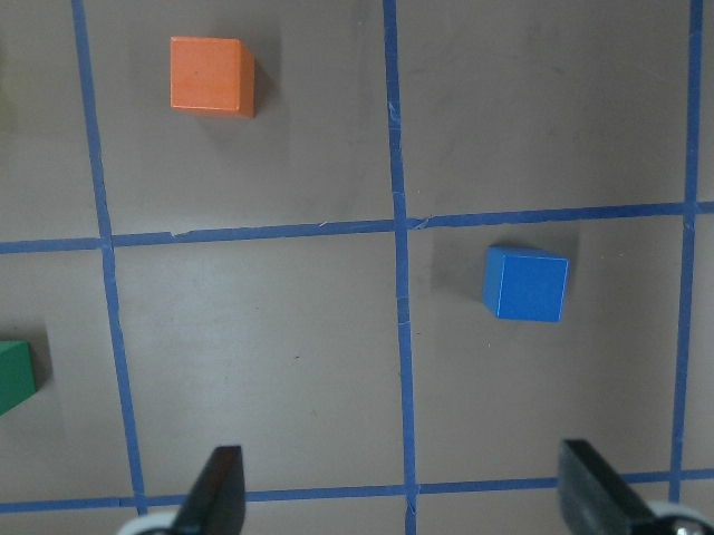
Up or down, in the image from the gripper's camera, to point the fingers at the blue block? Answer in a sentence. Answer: Head up to aim at the blue block.
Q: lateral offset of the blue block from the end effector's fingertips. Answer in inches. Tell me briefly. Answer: Roughly 4.3 in to the right for the blue block.
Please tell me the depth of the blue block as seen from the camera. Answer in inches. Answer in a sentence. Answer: The blue block sits about 15.0 in away.
